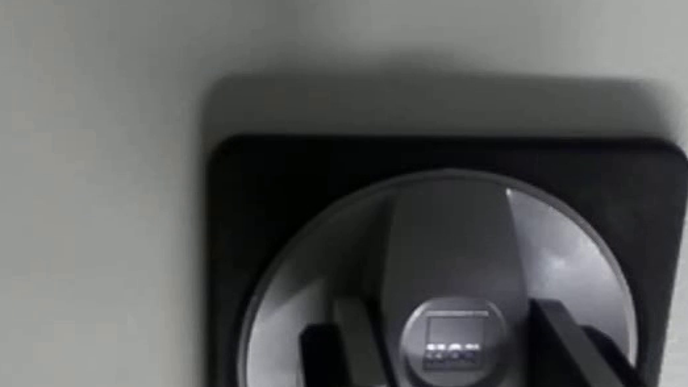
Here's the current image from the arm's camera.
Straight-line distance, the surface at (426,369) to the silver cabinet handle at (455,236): 2.4 cm.
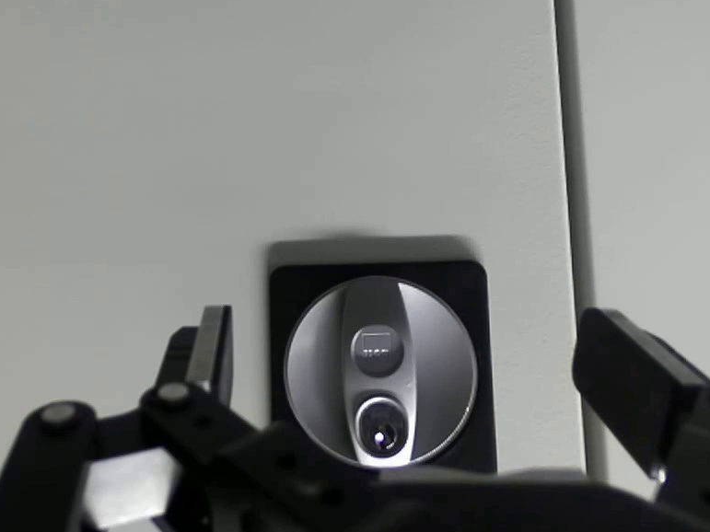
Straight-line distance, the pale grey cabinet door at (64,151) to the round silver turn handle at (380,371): 16.6 cm.
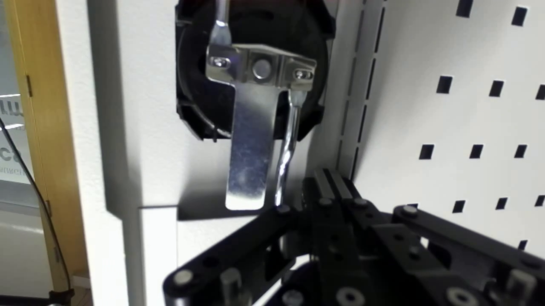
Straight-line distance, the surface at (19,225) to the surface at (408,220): 236.2 cm.
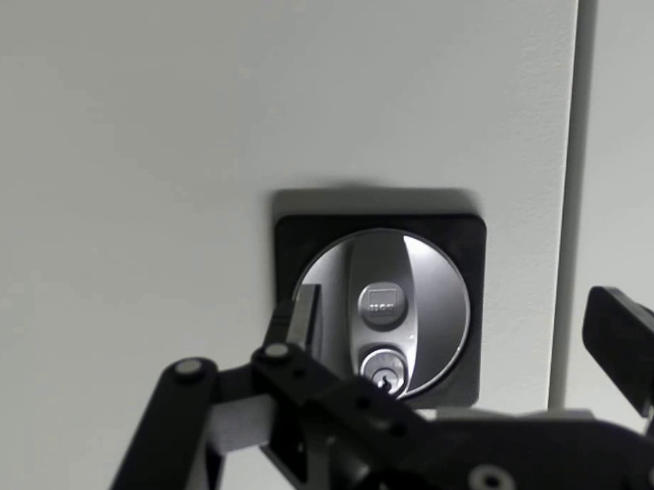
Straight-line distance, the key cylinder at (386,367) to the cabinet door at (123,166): 13.0 cm.
